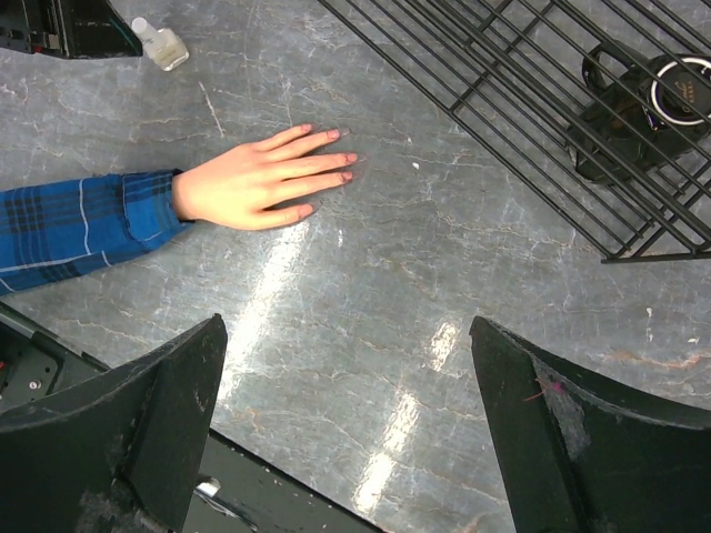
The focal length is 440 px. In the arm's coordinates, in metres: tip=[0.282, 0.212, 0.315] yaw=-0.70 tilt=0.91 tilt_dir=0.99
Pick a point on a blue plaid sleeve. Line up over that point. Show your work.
Blue plaid sleeve: pixel (64, 230)
Going straight down, the gripper lands at: (393, 298)
Error right in the image ≈ -0.335 m
Error up in the image ≈ 0.071 m
Image right, in the arm's axes = (cos(yaw), sin(yaw)) = (cos(-0.70), sin(-0.70)) = (0.765, -0.644)
Image up, in the arm's axes = (-sin(yaw), cos(yaw)) = (0.644, 0.765)
Move = error right × image right + error up × image up = -0.335 × (0.765, -0.644) + 0.071 × (0.644, 0.765) = (-0.211, 0.270) m
New position = tip + move = (0.282, 0.212) + (-0.211, 0.270) = (0.071, 0.482) m
Distance to move = √((-0.211)² + 0.270²) = 0.343 m
Lined up before moving (within 0.02 m)? 0.343 ≥ 0.02, so no
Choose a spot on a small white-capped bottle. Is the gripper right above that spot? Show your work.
Small white-capped bottle: pixel (163, 47)
Going straight down, the gripper lands at: (393, 298)
Error right in the image ≈ -0.233 m
Error up in the image ≈ 0.261 m
Image right, in the arm's axes = (cos(yaw), sin(yaw)) = (cos(-0.70), sin(-0.70)) = (0.765, -0.644)
Image up, in the arm's axes = (-sin(yaw), cos(yaw)) = (0.644, 0.765)
Move = error right × image right + error up × image up = -0.233 × (0.765, -0.644) + 0.261 × (0.644, 0.765) = (-0.010, 0.350) m
New position = tip + move = (0.282, 0.212) + (-0.010, 0.350) = (0.272, 0.562) m
Distance to move = √((-0.010)² + 0.350²) = 0.350 m
Lined up (within 0.02 m)? 0.350 ≥ 0.02, so no
